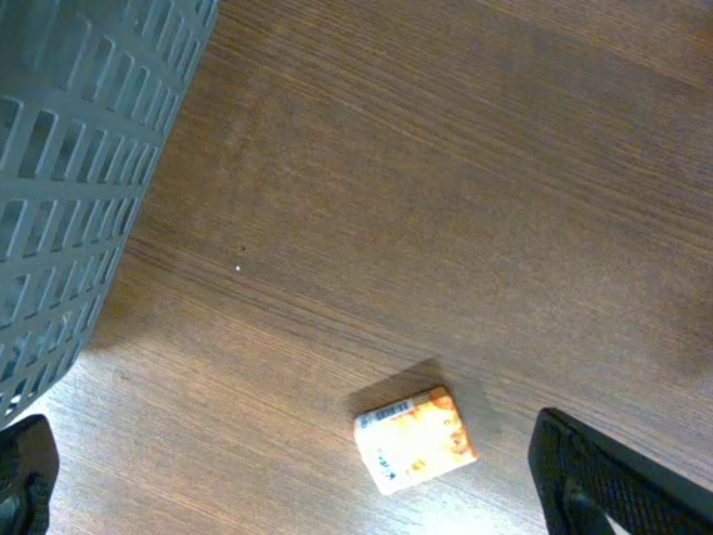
remaining TCP advance to the small orange box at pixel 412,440 in cm?
around 18.9cm
In camera terms, does the TCP go up or down to point at the grey slatted basket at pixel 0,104?
up
How far left or right should I steer the arm to line up with the small orange box in cm?
right 8.4cm
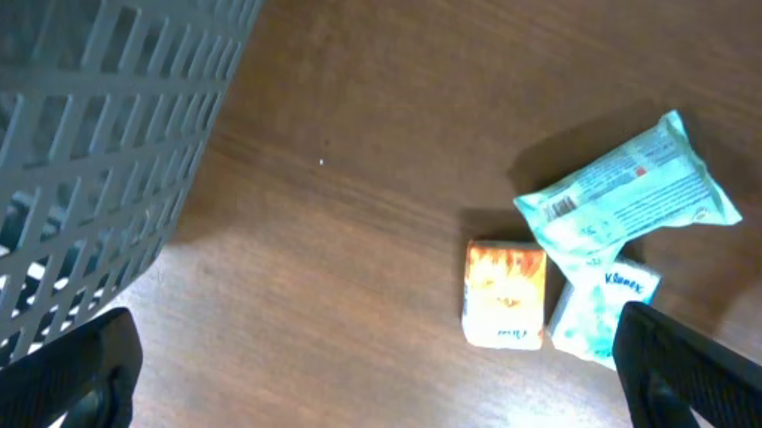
remaining TCP advance to the teal packet at pixel 645,189 in cm?
around 20.9cm
How far left or right should I steer the arm to line up with the teal packet at pixel 645,189 in cm?
right 17.5cm
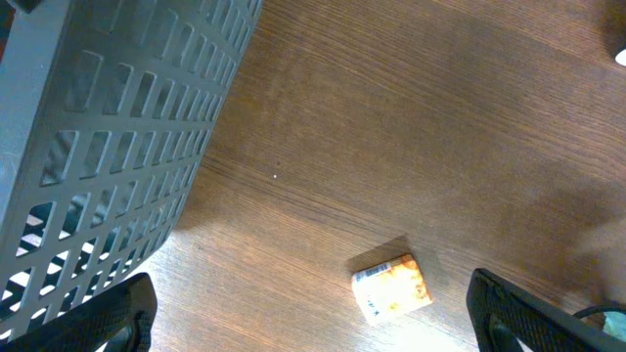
remaining TCP advance to the grey slatted basket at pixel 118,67 in cm?
around 8.8cm
How far left or right should I steer the arm to line up with the grey slatted basket in cm?
left 9.3cm
